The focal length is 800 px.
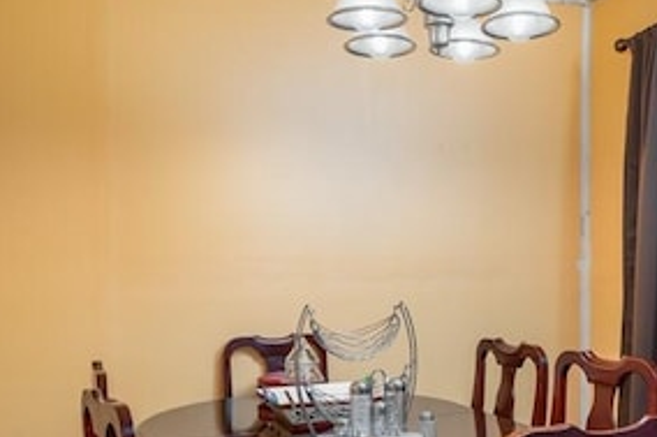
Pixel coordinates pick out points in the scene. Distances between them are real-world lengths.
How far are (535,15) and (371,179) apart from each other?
1377mm

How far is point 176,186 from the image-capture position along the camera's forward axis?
3093 mm

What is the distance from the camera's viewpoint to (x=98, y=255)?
2.99m

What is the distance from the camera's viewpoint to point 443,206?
339 centimetres

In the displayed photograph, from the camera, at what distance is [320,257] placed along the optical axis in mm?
3221

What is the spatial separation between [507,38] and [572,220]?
1667 mm

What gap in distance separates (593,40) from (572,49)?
0.11m

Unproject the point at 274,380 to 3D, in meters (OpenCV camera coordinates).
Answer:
(-0.19, 0.59, 2.86)

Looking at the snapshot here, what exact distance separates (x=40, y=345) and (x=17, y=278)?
0.82 ft

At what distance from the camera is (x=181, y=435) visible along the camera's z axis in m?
2.30

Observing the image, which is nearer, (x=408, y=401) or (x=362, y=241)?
(x=408, y=401)

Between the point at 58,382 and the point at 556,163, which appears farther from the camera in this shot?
the point at 556,163

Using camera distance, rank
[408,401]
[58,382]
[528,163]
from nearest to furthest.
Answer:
[408,401] → [58,382] → [528,163]

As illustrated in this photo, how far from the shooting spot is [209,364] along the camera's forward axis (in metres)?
3.07

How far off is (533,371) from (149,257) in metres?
1.73

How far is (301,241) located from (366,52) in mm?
1072

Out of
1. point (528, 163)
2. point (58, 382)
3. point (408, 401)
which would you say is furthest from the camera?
point (528, 163)

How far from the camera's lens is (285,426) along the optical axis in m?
2.18

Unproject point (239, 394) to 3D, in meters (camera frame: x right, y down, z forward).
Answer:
(-0.34, 0.68, 3.08)

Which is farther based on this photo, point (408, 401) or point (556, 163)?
point (556, 163)

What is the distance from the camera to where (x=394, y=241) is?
10.9ft

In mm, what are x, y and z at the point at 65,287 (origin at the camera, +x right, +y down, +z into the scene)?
(-933, 257, 2953)

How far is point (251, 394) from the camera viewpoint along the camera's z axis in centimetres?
308
